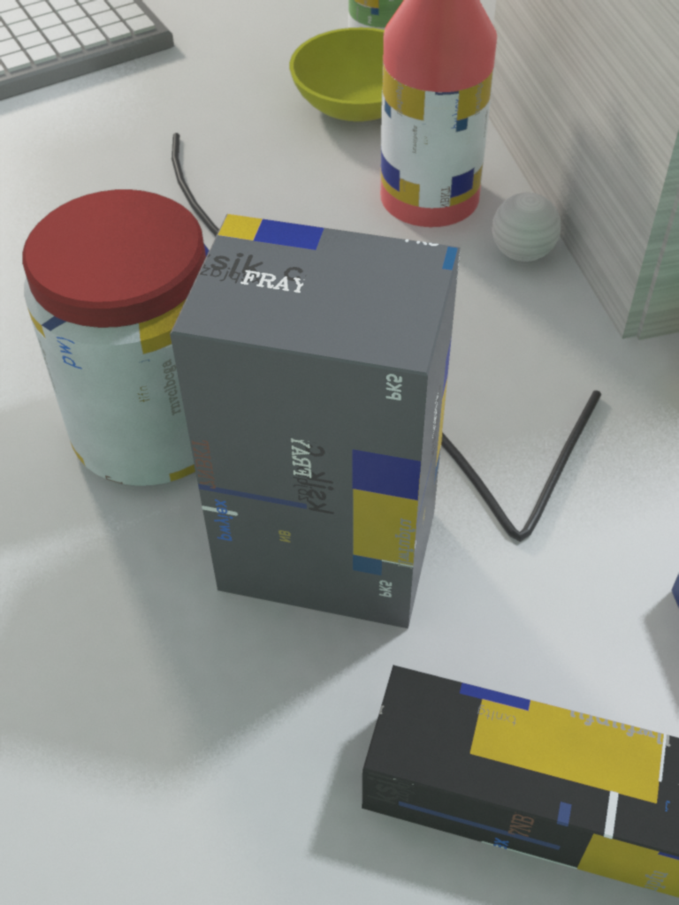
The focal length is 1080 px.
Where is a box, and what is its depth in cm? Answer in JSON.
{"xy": [317, 411], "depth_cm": 38.8}
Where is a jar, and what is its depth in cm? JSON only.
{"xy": [116, 327], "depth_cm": 46.0}
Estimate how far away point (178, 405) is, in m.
0.501
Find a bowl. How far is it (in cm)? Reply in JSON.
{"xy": [341, 72], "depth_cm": 76.5}
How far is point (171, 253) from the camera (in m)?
0.467
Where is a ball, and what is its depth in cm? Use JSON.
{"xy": [526, 226], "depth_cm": 61.7}
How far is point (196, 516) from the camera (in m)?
0.532
